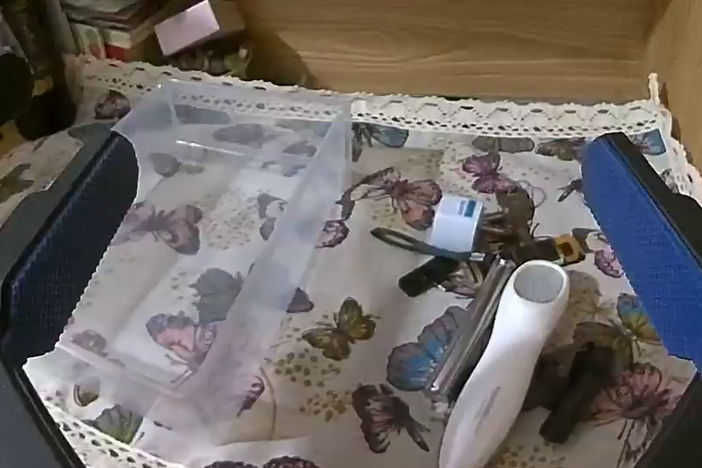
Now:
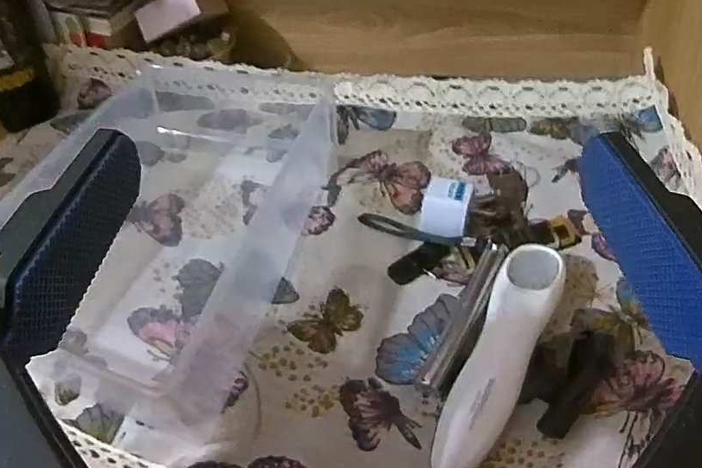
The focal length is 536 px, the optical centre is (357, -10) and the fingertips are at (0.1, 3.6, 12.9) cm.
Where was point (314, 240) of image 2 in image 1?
[328, 252]
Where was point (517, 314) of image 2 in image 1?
[523, 326]
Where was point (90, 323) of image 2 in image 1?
[108, 327]
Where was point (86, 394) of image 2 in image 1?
[105, 395]
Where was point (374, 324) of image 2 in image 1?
[385, 334]
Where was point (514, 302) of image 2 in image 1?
[520, 314]
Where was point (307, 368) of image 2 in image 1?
[321, 374]
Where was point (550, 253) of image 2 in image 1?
[555, 269]
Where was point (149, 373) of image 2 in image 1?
[167, 376]
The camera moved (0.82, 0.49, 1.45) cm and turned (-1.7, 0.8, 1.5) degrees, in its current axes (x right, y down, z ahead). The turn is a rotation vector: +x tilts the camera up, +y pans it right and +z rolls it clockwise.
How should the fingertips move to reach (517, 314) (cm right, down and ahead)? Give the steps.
Match in image 1: (523, 326)
Lens distortion: too large to triangulate
Depth by eye ≈ 22.7 cm
Right of the camera ≈ 8.1 cm
Down from the camera ≈ 16.5 cm
Offset = (right, down, depth) − fingertips = (8.1, 16.5, 22.7) − (0.1, 3.6, 12.9) = (8.0, 12.9, 9.8) cm
Would the fingertips close on that exact spot? no
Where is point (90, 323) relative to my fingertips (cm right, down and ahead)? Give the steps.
Match in image 1: (108, 327)
Lens distortion: too large to triangulate
Depth by eye ≈ 24.7 cm
Right of the camera ≈ -16.1 cm
Down from the camera ≈ 20.1 cm
Offset = (right, down, depth) − fingertips = (-16.1, 20.1, 24.7) − (0.1, 3.6, 12.9) = (-16.2, 16.5, 11.8) cm
Would the fingertips close on that exact spot? no
